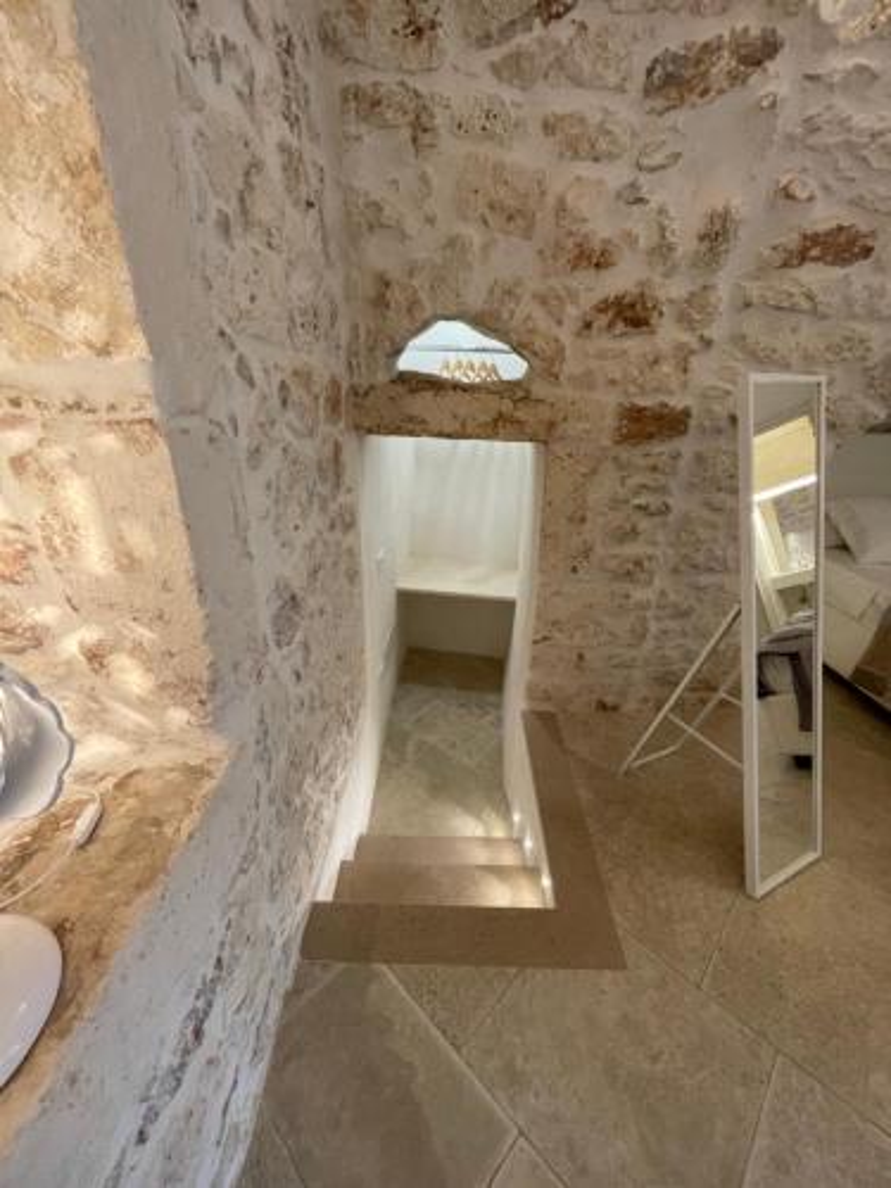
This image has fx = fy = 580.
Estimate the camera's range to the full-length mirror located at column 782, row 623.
Roughly 1.79 metres.

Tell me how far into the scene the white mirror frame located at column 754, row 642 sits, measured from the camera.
Approximately 1.63 metres.

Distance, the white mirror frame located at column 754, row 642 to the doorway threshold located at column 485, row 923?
Straight line: 1.13 metres.

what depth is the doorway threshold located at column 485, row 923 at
About 1.72 metres from the camera.

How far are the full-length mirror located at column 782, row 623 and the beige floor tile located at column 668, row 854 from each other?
Approximately 0.84 metres.

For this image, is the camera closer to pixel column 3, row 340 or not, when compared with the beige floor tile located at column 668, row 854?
Yes

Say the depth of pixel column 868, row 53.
About 1.45 metres from the camera.

